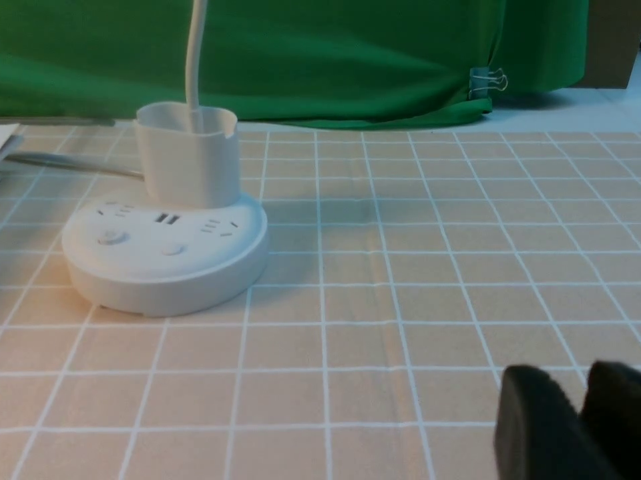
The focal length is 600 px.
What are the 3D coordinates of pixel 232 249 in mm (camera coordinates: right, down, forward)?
(-56, 6, 387)

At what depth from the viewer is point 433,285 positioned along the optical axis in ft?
1.335

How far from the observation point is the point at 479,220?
1.565 ft

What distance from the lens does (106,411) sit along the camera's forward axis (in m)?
0.318

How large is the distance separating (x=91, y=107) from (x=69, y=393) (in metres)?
0.373

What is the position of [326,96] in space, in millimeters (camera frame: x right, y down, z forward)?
(6, -150, 633)

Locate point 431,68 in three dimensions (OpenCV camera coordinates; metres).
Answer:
(0.113, -0.176, 0.619)

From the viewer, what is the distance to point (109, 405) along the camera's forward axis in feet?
1.052

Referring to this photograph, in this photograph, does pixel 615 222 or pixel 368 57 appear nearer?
pixel 615 222

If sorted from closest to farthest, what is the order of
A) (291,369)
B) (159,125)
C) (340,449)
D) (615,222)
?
(340,449) → (291,369) → (159,125) → (615,222)

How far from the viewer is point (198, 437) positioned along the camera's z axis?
11.98 inches

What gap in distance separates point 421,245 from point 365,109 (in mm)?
231

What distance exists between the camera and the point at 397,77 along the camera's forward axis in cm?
62.2

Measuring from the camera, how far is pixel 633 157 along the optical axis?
57.3 centimetres

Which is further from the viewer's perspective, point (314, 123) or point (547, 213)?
point (314, 123)

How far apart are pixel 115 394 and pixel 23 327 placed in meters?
0.086

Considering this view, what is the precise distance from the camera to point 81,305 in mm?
387

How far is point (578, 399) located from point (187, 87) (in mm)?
308

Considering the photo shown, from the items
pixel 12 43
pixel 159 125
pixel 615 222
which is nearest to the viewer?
pixel 159 125

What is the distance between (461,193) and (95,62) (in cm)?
37.8

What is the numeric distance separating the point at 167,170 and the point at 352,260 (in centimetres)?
14.1

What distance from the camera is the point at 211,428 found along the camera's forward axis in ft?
1.012

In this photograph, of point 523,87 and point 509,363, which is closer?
point 509,363
